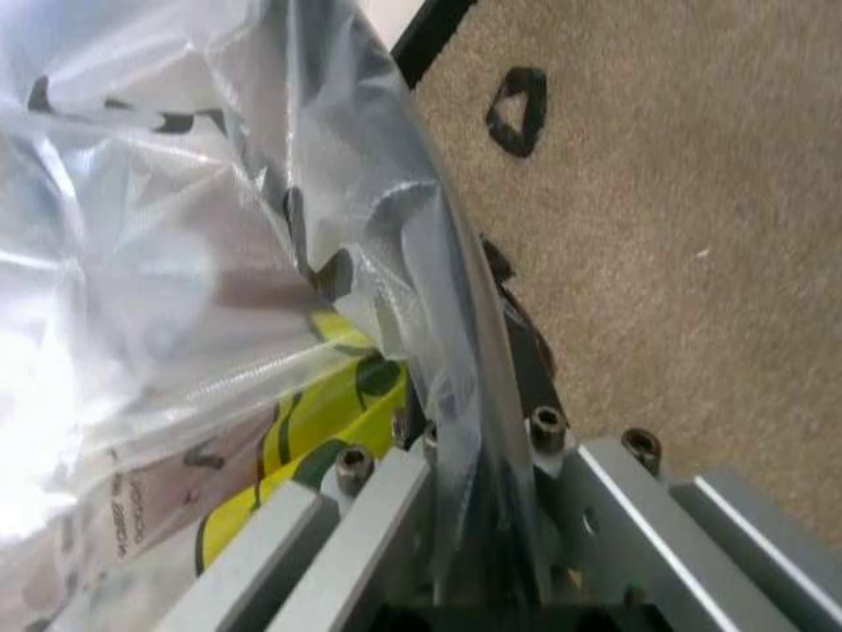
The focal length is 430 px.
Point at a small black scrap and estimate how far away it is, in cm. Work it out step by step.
Pixel: (521, 79)
Opposite edges: (493, 99), (543, 118)
Size in pixels = sqrt((543 - 493)^2 + (118 - 99)^2) = 53 px
Actual size: about 5.6 cm
Distance from the camera = focal length * actual size / size in pixels = 430 * 5.6 / 53 = 45.4 cm
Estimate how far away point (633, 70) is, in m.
0.369
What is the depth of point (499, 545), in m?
0.091
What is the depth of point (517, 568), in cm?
9.1
